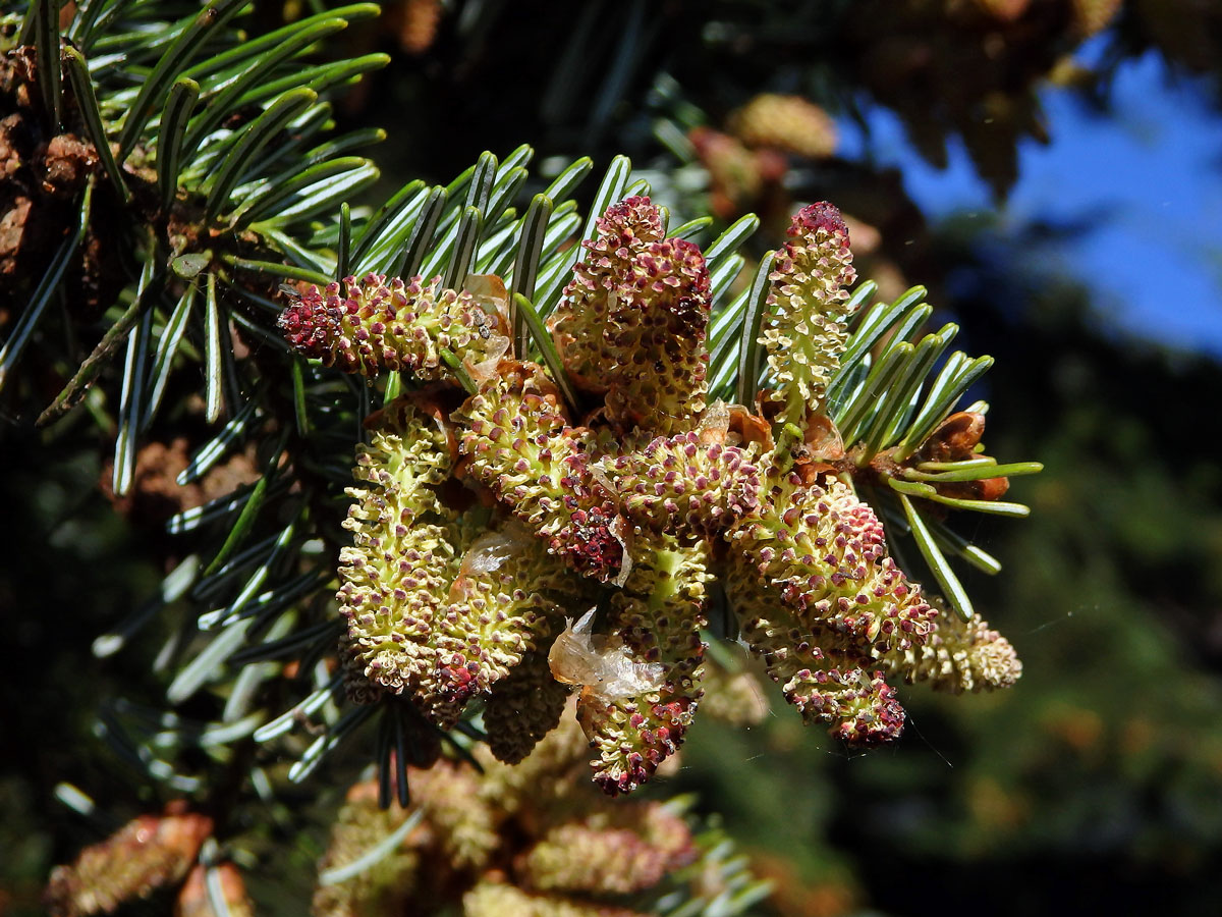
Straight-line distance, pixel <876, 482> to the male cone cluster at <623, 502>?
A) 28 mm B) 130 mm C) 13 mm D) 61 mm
A) 28 mm

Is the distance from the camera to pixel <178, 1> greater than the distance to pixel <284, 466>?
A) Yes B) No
A) Yes

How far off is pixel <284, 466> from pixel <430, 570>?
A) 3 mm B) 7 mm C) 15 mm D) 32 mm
D) 32 mm

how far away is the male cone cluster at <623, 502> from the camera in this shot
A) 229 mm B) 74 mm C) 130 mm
C) 130 mm

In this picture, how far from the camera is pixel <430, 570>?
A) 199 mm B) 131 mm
B) 131 mm

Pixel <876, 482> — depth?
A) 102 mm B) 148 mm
B) 148 mm

